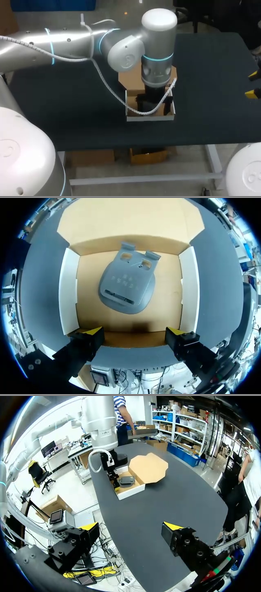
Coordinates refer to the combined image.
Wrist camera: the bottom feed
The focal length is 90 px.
| the point at column 102, row 437 depth from viewpoint | 23 cm |
| the box near column 131, row 489 depth from viewpoint | 40 cm |
| the point at column 110, row 442 depth from viewpoint | 25 cm |
| the point at column 104, row 554 depth from viewpoint | 77 cm |
| the point at column 190, row 496 depth from viewpoint | 38 cm |
| the point at column 85, row 497 depth from viewpoint | 143 cm |
